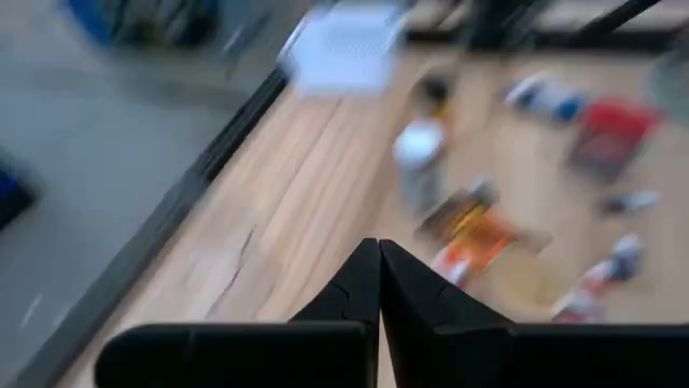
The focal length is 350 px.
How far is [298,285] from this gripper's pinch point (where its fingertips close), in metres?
0.323

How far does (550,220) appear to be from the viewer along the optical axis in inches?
16.21

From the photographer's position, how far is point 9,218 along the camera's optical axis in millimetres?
1810

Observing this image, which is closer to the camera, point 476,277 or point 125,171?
point 476,277

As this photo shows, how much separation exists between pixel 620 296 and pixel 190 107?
95.27 inches

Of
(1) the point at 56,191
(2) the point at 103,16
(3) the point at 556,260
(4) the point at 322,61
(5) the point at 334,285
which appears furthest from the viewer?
(2) the point at 103,16

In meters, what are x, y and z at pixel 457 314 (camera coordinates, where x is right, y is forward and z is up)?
(0.019, 0.062, -0.021)

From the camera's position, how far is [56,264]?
62.55 inches

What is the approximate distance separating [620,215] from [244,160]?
0.521 m

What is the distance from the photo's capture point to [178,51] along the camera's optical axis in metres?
2.804

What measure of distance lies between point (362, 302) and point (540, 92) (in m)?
0.555

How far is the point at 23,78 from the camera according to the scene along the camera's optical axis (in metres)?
2.907

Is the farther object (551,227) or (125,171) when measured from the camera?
(125,171)

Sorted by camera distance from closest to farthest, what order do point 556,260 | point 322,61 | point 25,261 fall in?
1. point 556,260
2. point 322,61
3. point 25,261

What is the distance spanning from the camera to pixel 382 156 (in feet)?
1.723

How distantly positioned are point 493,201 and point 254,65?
240.3 cm

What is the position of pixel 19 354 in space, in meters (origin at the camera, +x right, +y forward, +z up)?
(-1.260, 1.332, -0.603)

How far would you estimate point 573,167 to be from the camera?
1.454 feet

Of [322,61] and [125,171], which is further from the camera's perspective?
[125,171]

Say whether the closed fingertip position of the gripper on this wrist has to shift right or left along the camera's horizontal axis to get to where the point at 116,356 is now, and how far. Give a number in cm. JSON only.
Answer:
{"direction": "left", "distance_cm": 3.4}

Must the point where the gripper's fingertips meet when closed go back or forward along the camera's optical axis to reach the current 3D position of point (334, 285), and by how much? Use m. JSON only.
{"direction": "back", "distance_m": 0.035}

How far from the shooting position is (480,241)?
0.398 meters

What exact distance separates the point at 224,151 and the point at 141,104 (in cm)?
224.3

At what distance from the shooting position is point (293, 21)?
2.838 meters

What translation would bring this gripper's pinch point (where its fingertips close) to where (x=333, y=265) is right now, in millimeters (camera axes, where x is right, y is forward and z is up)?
(-27, 313, -64)

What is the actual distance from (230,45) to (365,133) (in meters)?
2.515

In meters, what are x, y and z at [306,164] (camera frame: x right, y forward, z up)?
(-0.064, 0.542, 0.051)
